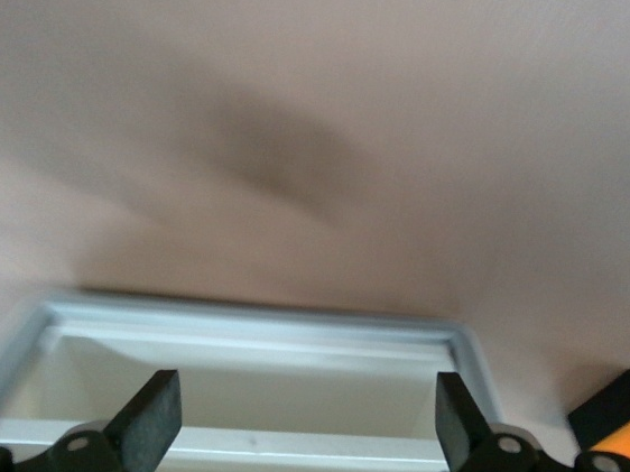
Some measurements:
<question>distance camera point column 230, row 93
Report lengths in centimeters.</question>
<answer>Its depth is about 20.3 centimeters.</answer>
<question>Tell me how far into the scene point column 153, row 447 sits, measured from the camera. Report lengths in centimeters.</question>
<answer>Roughly 13.1 centimeters.</answer>
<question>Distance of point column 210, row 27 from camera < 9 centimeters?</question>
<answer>no</answer>
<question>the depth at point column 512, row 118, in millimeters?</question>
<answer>Around 200 millimeters.</answer>
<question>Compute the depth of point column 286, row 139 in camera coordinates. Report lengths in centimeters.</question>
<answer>Somewhere near 21.5 centimeters.</answer>
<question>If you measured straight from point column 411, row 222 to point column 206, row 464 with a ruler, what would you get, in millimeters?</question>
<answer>Somewhere around 164 millimeters.</answer>
